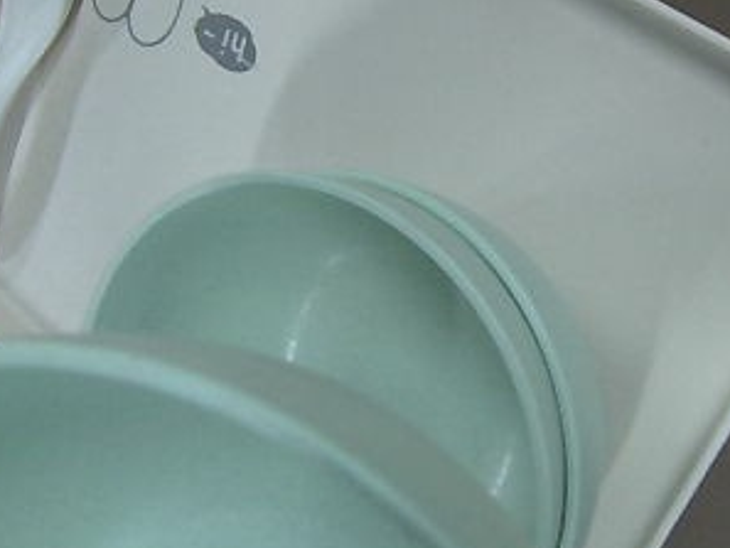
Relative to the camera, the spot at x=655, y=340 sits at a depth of 29.2 cm.
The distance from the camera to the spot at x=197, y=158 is 38.4 cm.
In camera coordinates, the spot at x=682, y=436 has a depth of 29.0 cm.
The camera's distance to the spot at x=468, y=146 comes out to 32.2 cm.
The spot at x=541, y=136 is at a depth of 30.7 cm.
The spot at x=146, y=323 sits 31.8 cm from the camera.
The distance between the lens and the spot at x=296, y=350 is 32.7 cm.
